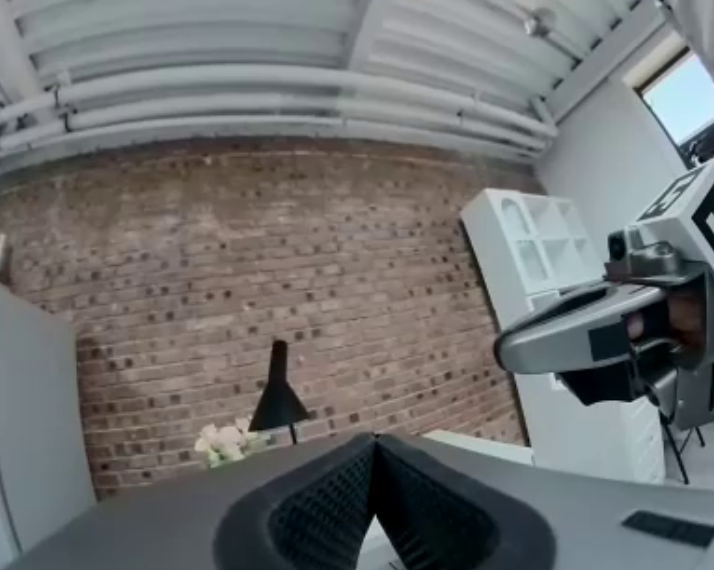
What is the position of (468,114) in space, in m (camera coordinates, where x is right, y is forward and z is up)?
(0.940, 2.099, 1.468)

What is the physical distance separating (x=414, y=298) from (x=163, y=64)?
197.9cm

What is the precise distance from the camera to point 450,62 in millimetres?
1768

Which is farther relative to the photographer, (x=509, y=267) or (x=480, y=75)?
(x=480, y=75)

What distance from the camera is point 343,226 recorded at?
1.601 m

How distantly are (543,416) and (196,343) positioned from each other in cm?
189.8

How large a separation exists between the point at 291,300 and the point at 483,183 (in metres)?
2.011

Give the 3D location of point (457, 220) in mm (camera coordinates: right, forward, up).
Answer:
(736, 1969, 478)

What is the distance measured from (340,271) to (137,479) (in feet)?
4.325

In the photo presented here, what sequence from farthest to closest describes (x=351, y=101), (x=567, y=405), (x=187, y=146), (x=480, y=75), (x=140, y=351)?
(x=480, y=75), (x=351, y=101), (x=187, y=146), (x=567, y=405), (x=140, y=351)

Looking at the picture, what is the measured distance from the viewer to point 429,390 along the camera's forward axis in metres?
1.362

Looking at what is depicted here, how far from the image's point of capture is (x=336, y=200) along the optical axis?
1660 mm

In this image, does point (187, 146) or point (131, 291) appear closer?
point (131, 291)

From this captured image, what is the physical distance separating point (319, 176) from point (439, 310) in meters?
1.099

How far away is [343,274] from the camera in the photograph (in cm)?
147.0

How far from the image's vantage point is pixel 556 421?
4.358ft

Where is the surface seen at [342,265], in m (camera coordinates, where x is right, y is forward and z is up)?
(-0.079, 1.491, 0.105)

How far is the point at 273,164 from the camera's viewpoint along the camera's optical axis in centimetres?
161.9

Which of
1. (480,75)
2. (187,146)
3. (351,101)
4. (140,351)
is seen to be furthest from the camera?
(480,75)

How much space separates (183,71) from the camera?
1176 mm

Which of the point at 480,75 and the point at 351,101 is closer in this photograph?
the point at 351,101

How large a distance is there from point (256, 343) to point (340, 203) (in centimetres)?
94.8

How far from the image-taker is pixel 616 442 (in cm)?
104.3
